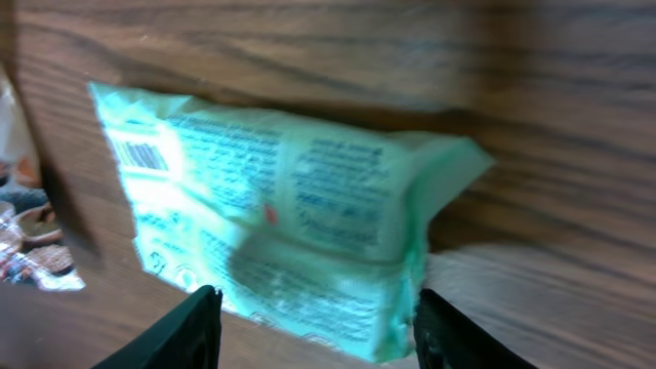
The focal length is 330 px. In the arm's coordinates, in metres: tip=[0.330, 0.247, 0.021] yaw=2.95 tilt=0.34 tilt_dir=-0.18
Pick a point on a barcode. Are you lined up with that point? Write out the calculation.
Barcode: pixel (137, 154)
Where the gripper would land: (324, 305)
Offset right in the picture ≈ -0.068 m
Offset up in the picture ≈ 0.035 m
Picture right, in the arm's axes = (cos(yaw), sin(yaw)) = (cos(2.95), sin(2.95)) = (-0.982, 0.190)
Picture up, in the arm's axes = (-sin(yaw), cos(yaw)) = (-0.190, -0.982)
Move = offset right × picture right + offset up × picture up = -0.068 × (-0.982, 0.190) + 0.035 × (-0.190, -0.982) = (0.060, -0.047) m
Goal = tip + move = (0.330, 0.247) + (0.060, -0.047) = (0.390, 0.200) m
Length of the move = √(0.060² + (-0.047)²) = 0.076 m
Lined up (within 0.02 m)? 0.076 ≥ 0.02, so no
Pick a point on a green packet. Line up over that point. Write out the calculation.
Green packet: pixel (285, 200)
Where the gripper would land: (324, 305)
Offset right in the picture ≈ -0.011 m
Offset up in the picture ≈ 0.031 m
Picture right, in the arm's axes = (cos(yaw), sin(yaw)) = (cos(2.95), sin(2.95)) = (-0.982, 0.190)
Picture up, in the arm's axes = (-sin(yaw), cos(yaw)) = (-0.190, -0.982)
Move = offset right × picture right + offset up × picture up = -0.011 × (-0.982, 0.190) + 0.031 × (-0.190, -0.982) = (0.005, -0.033) m
Goal = tip + move = (0.330, 0.247) + (0.005, -0.033) = (0.335, 0.214) m
Length of the move = √(0.005² + (-0.033)²) = 0.033 m
Lined up already (within 0.02 m)? 0.033 ≥ 0.02, so no
